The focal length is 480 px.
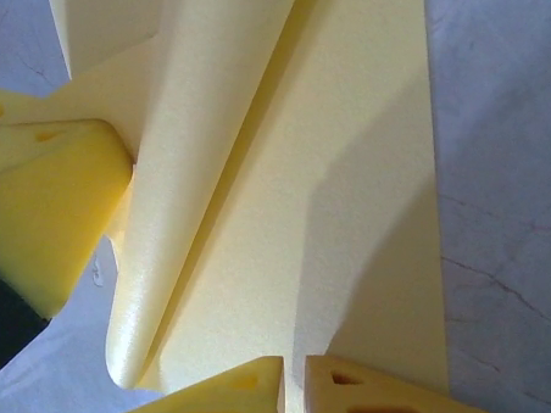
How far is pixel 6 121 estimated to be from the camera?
10.0 centimetres

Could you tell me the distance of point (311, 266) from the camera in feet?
0.280

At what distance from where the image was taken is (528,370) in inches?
2.50

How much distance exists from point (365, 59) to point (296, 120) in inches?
0.63

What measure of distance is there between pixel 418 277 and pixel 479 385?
18 millimetres

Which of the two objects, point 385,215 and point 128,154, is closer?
point 385,215

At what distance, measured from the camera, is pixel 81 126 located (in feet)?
0.333

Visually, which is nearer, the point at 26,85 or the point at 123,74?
the point at 123,74

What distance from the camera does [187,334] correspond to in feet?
0.392

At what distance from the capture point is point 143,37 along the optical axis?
10.0 centimetres

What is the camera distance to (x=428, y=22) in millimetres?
60

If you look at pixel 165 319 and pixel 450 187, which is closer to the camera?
pixel 450 187

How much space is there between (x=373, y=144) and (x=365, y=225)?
0.52 inches

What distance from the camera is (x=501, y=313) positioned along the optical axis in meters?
0.064

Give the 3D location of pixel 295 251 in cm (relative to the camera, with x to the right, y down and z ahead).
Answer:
(0.4, 0.8, 8.7)

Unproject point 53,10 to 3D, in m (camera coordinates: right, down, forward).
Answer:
(-0.057, -0.050, 0.123)

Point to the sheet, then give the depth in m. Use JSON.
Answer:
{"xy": [318, 188], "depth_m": 0.080}
